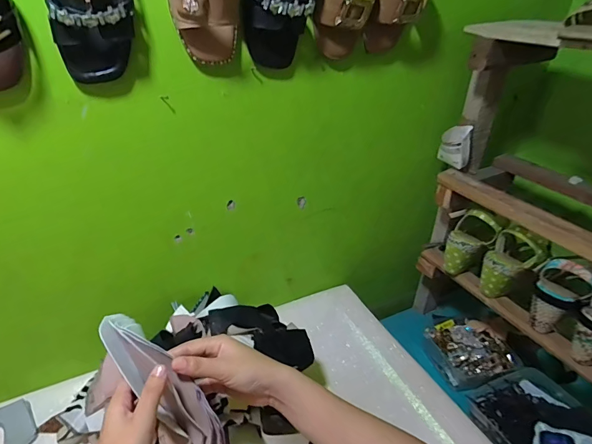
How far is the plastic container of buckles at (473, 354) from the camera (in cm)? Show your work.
Edges: (445, 319), (489, 381)
Physical size ≈ 17.6 cm
Size in pixels = √((489 - 445)² + (381 - 319)²) = 76 px
Focal length ≈ 370 px
Depth = focal length × physical size / size in pixels = 370 × 17.6 / 76 = 85.7 cm
